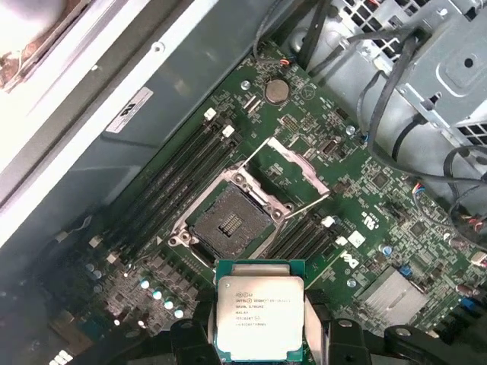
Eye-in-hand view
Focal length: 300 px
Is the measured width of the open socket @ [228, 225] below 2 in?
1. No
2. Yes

1. No

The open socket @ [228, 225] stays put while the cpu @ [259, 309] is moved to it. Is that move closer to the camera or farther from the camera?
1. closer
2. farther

2. farther

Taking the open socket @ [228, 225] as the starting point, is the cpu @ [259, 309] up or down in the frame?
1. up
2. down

2. down

